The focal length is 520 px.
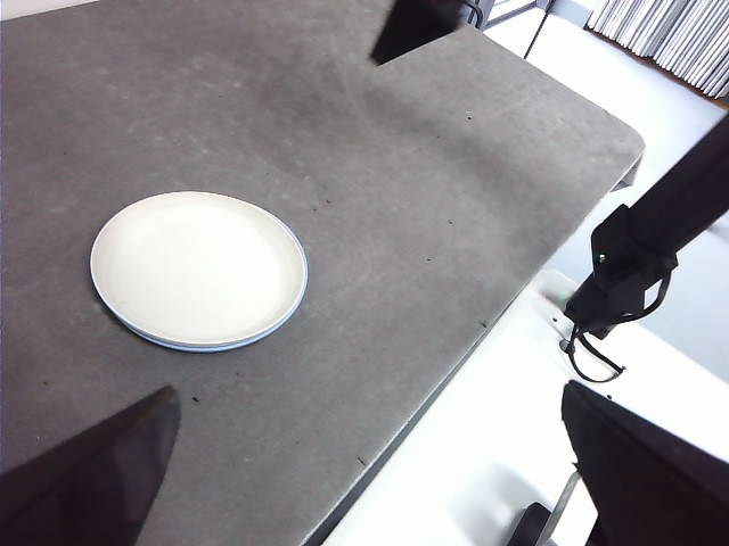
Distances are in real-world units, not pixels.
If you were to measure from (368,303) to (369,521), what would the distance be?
0.736 feet

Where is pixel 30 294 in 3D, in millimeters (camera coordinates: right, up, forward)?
(-324, -19, 491)

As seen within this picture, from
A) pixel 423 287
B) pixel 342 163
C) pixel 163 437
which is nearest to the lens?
pixel 163 437

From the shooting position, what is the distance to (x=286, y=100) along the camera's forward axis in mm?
775

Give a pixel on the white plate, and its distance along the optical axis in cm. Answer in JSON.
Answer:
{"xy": [195, 267], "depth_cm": 54.2}

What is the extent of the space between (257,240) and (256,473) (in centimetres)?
25.3

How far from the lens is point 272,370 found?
500 millimetres

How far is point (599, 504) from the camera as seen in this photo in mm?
106

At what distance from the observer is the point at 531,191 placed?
77.9 centimetres

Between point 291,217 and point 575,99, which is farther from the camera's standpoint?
point 575,99

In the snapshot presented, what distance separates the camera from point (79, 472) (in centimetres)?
8.7

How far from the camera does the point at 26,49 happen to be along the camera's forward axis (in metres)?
0.706

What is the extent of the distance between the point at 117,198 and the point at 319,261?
237mm

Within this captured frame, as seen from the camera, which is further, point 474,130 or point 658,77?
point 658,77

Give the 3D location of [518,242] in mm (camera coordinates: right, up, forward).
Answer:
(197, 42, 701)

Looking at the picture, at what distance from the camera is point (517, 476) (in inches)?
19.34

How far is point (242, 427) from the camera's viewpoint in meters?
0.460

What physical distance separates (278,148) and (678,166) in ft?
1.550
